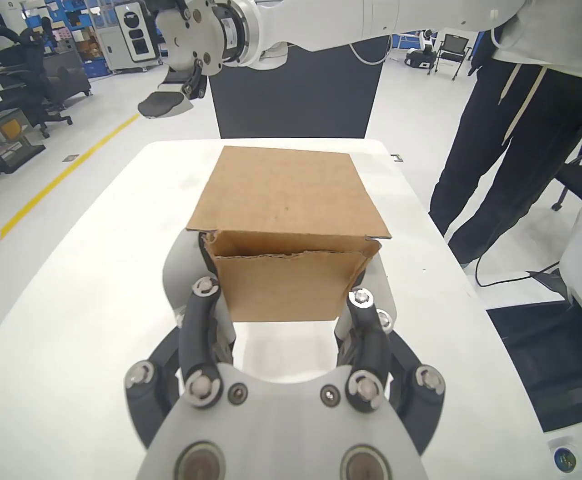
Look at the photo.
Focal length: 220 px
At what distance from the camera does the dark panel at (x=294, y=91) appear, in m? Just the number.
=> 0.932
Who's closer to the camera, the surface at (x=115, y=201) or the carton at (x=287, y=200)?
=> carton at (x=287, y=200)
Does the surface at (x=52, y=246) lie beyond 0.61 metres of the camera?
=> yes
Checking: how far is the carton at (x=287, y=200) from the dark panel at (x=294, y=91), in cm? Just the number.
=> 105.3
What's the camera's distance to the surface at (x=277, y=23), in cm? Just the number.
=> 27.4
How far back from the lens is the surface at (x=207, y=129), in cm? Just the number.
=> 226.2
